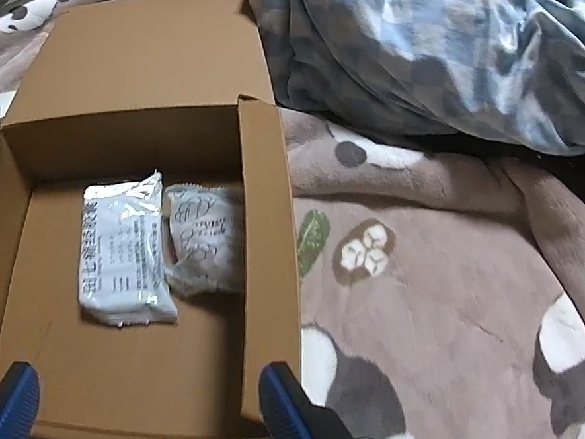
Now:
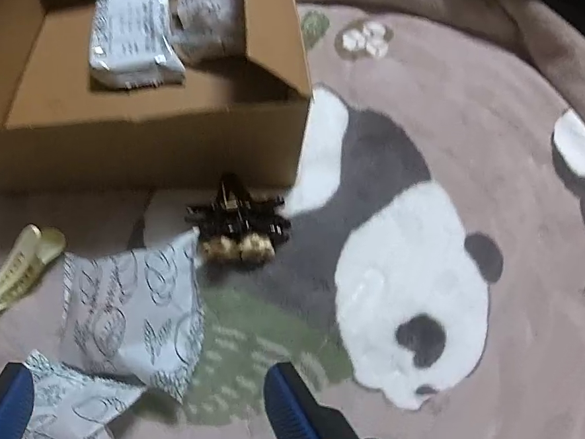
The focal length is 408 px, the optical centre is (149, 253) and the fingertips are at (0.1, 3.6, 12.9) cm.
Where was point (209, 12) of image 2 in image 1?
[206, 255]
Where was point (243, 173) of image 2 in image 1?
out of view
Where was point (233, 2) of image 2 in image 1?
[232, 241]
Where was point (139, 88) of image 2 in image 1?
[130, 326]
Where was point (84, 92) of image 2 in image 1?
[74, 321]
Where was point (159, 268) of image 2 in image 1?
out of view
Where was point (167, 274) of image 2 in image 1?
out of view
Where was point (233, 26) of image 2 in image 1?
[231, 272]
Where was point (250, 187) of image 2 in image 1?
out of view
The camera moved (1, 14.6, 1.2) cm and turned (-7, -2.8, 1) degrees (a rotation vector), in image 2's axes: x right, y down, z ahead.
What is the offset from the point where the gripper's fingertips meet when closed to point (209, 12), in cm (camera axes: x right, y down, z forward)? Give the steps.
In image 1: (206, 255)
Lens distortion: too large to triangulate
Depth ≈ 26.3 cm
Right of the camera ≈ 4.5 cm
Down from the camera ≈ -17.9 cm
Offset = (right, down, depth) - fingertips = (4.5, -17.9, 26.3) - (0.1, 3.6, 12.9) = (4.4, -21.5, 13.4) cm
Between the fingers? no
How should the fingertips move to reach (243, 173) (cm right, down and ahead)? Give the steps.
In image 1: out of view, so can't triangulate
Depth ≈ 23.8 cm
Right of the camera ≈ 5.7 cm
Down from the camera ≈ -4.8 cm
Offset = (right, down, depth) - fingertips = (5.7, -4.8, 23.8) - (0.1, 3.6, 12.9) = (5.6, -8.4, 10.9) cm
Between the fingers? no
